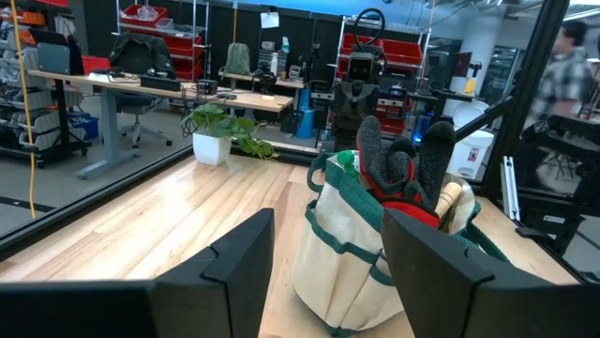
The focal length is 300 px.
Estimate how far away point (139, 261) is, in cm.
36.0
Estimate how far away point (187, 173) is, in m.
0.632
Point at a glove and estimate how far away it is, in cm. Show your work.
Location: (403, 175)
Endpoints: (360, 159), (443, 175)
Size in pixels = √((443 − 360)² + (175 − 159)²) = 85 px
Real size ≈ 8.2 cm
Distance = focal length × real size / size in pixels = 300 × 8.2 / 85 = 28.9 cm
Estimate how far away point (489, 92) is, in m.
4.079
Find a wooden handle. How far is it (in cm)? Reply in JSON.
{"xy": [453, 189], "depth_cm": 32.6}
